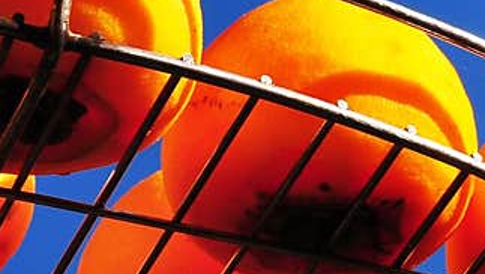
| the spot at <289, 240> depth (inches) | 15.8 |
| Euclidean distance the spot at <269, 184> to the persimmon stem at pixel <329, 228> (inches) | 0.6 |
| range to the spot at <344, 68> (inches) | 16.0 |
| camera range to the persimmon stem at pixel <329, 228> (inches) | 15.8 |
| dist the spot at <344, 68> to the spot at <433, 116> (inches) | 0.8 |
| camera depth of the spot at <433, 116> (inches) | 16.0 |
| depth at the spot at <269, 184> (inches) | 15.7 |
